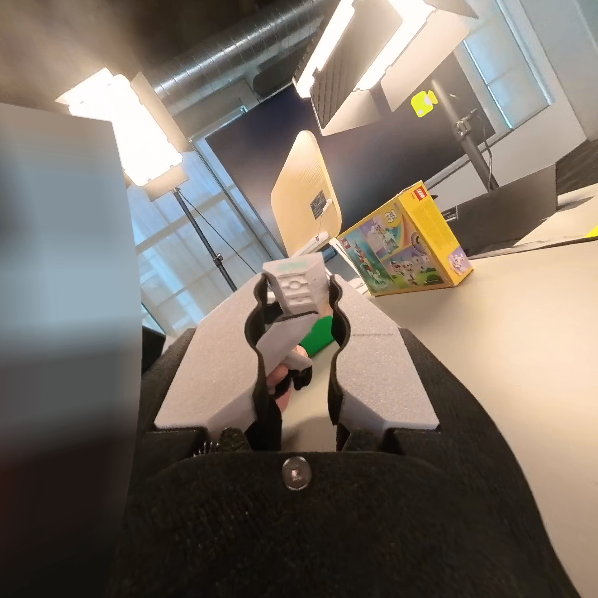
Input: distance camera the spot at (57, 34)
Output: about 1.7 meters
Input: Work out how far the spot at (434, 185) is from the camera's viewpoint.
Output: about 3.2 meters
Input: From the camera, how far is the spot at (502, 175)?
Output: about 3.3 meters
